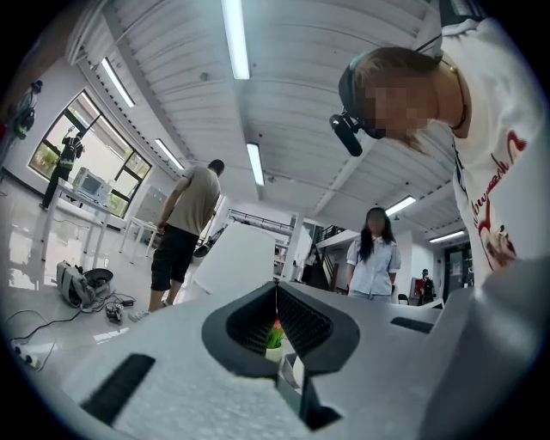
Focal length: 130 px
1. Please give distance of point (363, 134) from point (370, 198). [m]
1.82
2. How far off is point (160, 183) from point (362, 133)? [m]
6.19
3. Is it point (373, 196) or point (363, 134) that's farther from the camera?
point (373, 196)
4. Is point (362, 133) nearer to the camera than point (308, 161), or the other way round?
point (362, 133)
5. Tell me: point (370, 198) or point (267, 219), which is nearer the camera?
point (370, 198)
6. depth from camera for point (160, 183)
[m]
3.93
